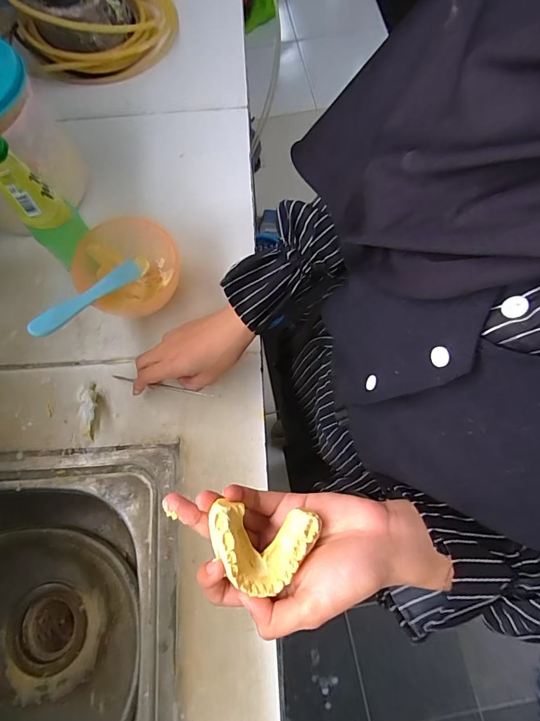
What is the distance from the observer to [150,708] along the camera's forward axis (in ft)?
1.349

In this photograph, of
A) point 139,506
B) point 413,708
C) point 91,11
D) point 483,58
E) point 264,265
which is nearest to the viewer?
point 483,58

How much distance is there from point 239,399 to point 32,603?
0.408 metres

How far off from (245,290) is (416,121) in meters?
0.209

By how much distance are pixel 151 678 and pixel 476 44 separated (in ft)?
1.890

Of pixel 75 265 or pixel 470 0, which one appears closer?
pixel 470 0

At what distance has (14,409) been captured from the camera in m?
0.493

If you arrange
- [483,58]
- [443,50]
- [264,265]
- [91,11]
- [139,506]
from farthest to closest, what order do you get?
[91,11] → [139,506] → [264,265] → [443,50] → [483,58]

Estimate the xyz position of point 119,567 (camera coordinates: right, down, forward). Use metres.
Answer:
(-0.202, 0.276, 0.538)

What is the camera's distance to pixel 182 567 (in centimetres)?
44.1

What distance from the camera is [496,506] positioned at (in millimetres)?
233

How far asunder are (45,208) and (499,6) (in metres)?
0.404

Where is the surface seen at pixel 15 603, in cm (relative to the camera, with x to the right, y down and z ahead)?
(-34.1, 32.5, 53.7)

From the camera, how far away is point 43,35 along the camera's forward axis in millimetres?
594

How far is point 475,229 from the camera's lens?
19.7cm

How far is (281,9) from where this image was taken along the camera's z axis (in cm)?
180.8

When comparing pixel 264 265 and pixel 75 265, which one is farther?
pixel 75 265

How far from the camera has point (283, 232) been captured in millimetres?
416

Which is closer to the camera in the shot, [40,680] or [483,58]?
[483,58]

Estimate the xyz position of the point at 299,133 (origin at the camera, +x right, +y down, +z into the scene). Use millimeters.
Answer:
(114, -893, 1586)

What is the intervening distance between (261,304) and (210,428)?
0.178 m

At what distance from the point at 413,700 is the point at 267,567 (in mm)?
1206

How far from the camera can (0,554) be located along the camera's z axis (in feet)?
1.734
